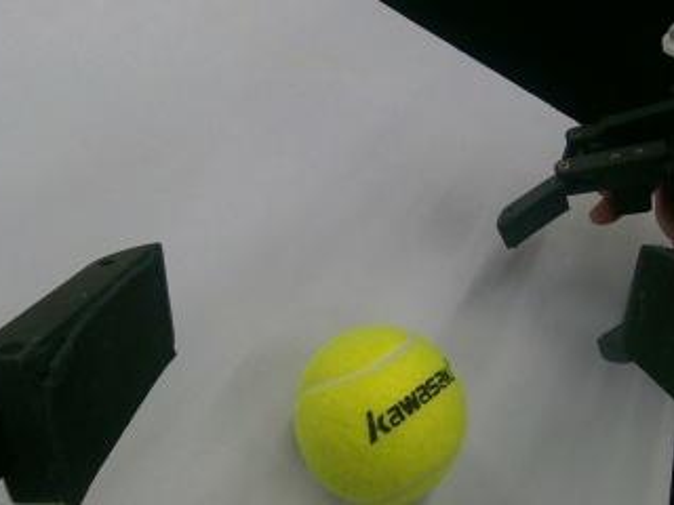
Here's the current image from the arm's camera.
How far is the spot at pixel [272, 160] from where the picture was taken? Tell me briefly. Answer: Roughly 285 mm from the viewpoint.
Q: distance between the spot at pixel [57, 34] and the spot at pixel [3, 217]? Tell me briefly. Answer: About 145 mm apart.
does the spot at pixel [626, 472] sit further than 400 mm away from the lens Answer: no
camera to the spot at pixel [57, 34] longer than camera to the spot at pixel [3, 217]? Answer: yes
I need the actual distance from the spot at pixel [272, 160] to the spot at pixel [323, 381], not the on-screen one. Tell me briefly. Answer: roughly 165 mm
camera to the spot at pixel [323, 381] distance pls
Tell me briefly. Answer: Roughly 160 mm from the viewpoint.
